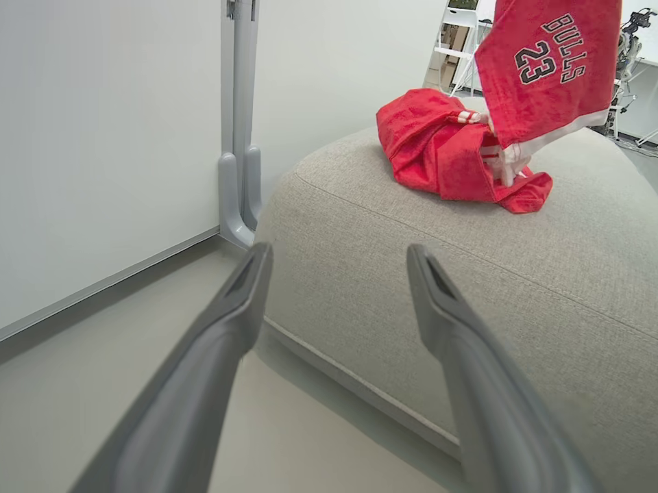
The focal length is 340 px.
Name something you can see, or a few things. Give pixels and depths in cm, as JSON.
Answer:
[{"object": "numbered garment", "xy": [542, 61], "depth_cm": 29.1}]

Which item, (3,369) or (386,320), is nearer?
(386,320)

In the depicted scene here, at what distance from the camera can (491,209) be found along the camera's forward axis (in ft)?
1.163

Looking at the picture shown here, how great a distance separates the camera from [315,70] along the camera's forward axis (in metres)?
0.757

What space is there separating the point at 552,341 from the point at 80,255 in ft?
1.999

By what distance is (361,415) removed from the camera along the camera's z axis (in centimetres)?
51.7

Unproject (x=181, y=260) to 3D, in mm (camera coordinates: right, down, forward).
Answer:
(-318, 30, 722)

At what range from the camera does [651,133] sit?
3201mm

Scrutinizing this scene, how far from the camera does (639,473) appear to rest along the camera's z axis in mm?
289

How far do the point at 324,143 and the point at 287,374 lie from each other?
0.634 meters

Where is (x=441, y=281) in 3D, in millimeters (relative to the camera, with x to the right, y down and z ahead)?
(29, 9, 85)

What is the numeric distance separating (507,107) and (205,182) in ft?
1.702

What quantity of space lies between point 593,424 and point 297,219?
35.3 centimetres

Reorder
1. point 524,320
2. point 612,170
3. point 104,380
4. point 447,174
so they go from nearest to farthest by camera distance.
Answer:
point 524,320
point 447,174
point 104,380
point 612,170

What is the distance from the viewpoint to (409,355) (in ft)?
1.206

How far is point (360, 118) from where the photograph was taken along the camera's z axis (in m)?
1.037

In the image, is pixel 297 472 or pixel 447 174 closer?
pixel 447 174

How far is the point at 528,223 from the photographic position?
0.344 meters
